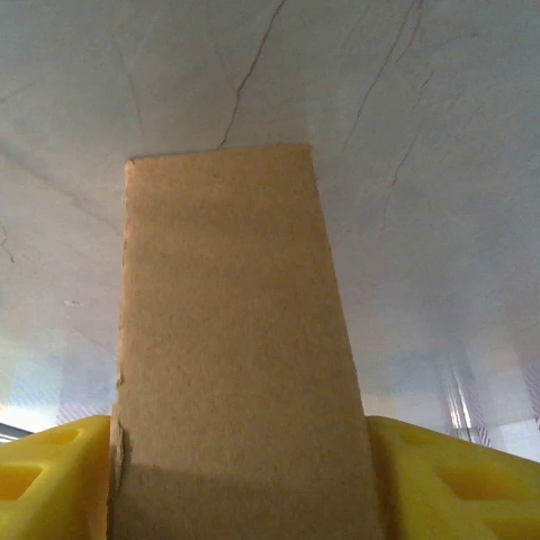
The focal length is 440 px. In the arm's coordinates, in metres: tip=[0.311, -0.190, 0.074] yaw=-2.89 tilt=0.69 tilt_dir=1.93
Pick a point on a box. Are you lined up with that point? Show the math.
Box: at (230, 349)
Where the gripper would land if lowered straight down: (217, 208)
Offset right in the picture ≈ 0.001 m
Offset up in the picture ≈ 0.023 m (measured in the arm's xy plane; from this camera angle, the point appears below the landing spot)
Picture right, in the arm's axes = (cos(yaw), sin(yaw)) = (cos(-2.89), sin(-2.89)) = (-0.969, -0.249)
Picture up, in the arm's axes = (-sin(yaw), cos(yaw)) = (0.249, -0.969)
Move = offset right * picture right + offset up * picture up = 0.001 * (-0.969, -0.249) + 0.023 * (0.249, -0.969) = (0.005, -0.023) m
Goal = tip + move = (0.311, -0.190) + (0.005, -0.023) = (0.316, -0.213) m
Length of the move = sqrt(0.005^2 + (-0.023)^2) = 0.024 m
Lined up (within 0.02 m)? 0.024 >= 0.02, so no
